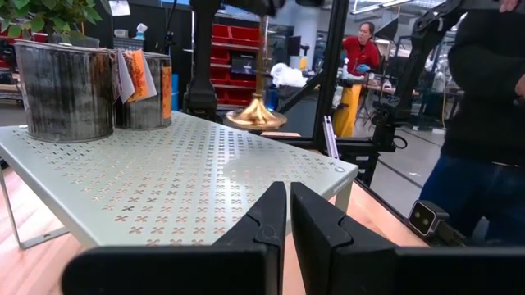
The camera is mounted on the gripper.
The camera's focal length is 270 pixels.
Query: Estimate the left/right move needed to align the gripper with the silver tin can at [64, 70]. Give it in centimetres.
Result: left 19.9 cm
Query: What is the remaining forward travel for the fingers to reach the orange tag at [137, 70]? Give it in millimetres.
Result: 207 mm
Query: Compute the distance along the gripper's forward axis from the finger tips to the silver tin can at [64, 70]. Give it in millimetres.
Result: 160 mm
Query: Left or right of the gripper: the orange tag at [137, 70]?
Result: left
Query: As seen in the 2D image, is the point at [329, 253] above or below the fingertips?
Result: below
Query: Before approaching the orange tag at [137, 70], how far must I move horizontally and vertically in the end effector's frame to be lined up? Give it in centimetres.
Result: left 15.2 cm, then up 3.8 cm
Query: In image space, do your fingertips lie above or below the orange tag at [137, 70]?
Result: below
